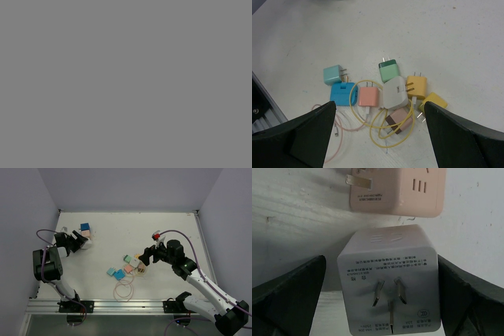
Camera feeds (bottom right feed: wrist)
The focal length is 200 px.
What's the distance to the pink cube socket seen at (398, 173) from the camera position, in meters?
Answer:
It's roughly 0.126 m from the lens.
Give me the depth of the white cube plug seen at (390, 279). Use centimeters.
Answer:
Roughly 10.8 cm from the viewpoint.
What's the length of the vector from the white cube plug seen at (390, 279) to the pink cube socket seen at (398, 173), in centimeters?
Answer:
6.6 cm
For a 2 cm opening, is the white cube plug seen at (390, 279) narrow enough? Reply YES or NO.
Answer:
NO
